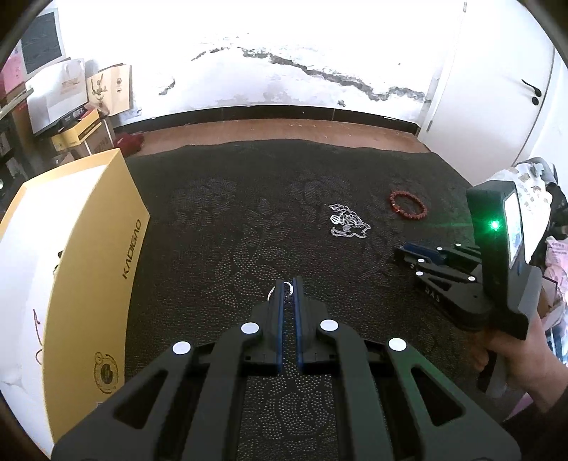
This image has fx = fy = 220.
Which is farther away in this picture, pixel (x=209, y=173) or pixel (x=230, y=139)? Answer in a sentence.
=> The farther one is pixel (x=230, y=139).
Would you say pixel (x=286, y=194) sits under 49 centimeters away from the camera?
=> Yes.
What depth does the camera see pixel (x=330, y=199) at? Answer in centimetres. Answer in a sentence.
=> Its depth is about 29.5 centimeters.
